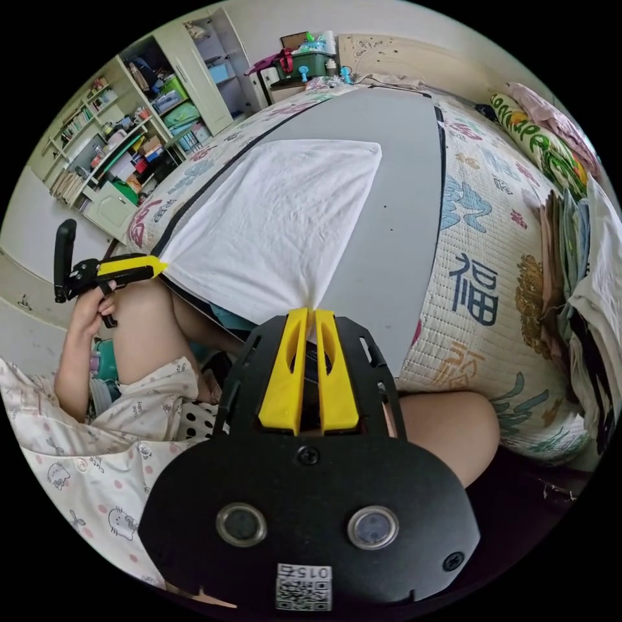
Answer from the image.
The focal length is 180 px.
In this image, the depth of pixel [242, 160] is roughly 365 mm.
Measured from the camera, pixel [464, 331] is 186 mm away.
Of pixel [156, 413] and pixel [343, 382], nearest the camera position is pixel [343, 382].
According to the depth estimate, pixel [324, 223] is 235 mm from the camera.
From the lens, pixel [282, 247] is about 237 mm away.
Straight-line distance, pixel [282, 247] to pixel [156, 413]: 342 mm.
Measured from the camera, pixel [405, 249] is 211 mm away.
